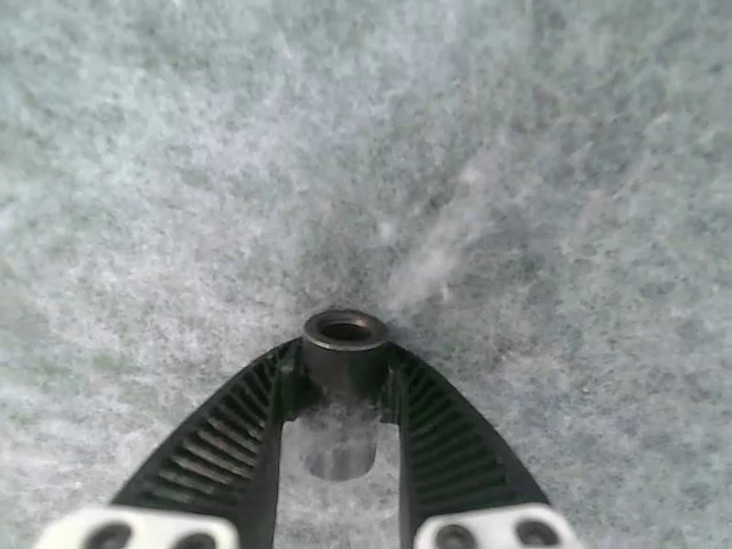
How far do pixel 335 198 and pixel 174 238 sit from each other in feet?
0.12

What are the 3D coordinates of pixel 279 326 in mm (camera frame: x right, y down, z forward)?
(-23, 12, 119)

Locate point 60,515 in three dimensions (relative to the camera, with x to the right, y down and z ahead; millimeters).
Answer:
(-86, 65, 140)

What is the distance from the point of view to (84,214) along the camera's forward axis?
0.11 metres

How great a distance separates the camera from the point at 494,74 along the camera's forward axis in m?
0.10

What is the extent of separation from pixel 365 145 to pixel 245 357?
57 mm

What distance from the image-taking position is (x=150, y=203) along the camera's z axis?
4.30 inches

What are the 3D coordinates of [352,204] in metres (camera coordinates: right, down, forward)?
(-0.005, -0.015, 0.108)

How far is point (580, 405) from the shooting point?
4.90 inches

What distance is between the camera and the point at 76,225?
111 mm

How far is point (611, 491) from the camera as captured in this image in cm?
13.4

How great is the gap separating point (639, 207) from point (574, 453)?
0.06 meters

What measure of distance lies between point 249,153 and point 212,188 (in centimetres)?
1.1

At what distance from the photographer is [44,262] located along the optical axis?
114 mm

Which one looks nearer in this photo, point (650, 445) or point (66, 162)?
point (66, 162)

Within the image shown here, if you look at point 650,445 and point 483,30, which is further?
point 650,445

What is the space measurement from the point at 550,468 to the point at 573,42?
9.9 centimetres

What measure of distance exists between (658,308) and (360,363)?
0.221 feet

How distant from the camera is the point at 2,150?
0.11 meters

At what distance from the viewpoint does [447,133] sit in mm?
102

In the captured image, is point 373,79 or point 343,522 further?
point 343,522
